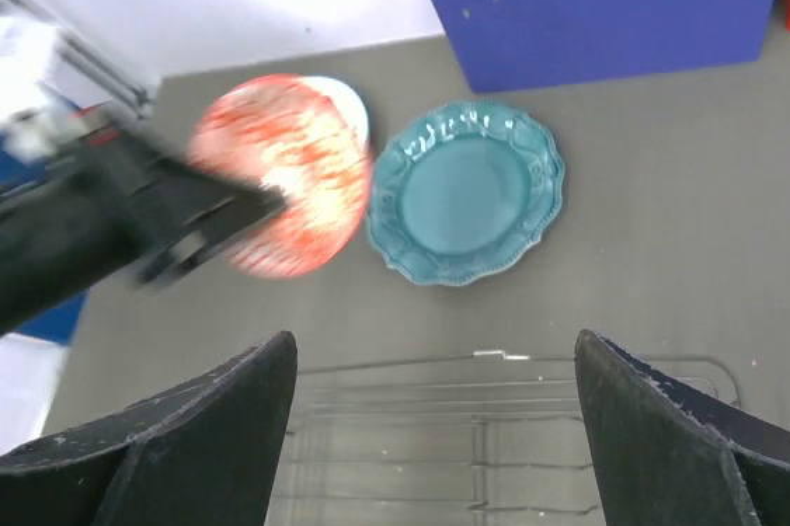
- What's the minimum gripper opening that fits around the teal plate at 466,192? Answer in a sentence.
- The true width of the teal plate at 466,192 is 20.1 cm.
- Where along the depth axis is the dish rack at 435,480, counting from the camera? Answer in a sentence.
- From the look of it, the dish rack at 435,480 is 47.5 cm from the camera.
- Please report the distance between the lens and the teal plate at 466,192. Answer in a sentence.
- In camera coordinates, the teal plate at 466,192 has a depth of 55.8 cm.
